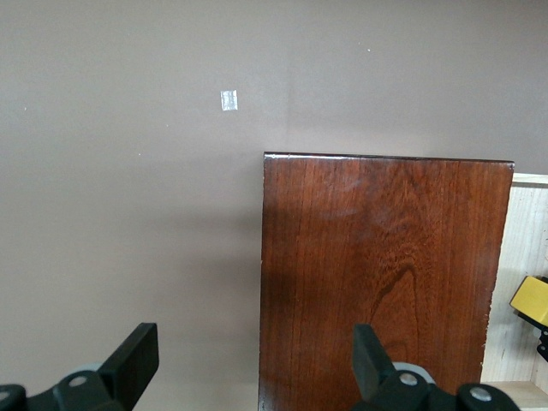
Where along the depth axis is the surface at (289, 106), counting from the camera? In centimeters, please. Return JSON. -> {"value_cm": 52.1}
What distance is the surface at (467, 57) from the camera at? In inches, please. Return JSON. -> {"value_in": 20.4}
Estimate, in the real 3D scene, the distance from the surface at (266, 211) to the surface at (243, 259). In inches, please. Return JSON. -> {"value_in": 9.6}
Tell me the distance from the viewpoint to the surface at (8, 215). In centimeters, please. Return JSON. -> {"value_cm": 53.7}
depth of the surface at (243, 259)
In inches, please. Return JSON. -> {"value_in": 22.1}
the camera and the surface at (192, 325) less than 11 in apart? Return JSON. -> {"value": false}
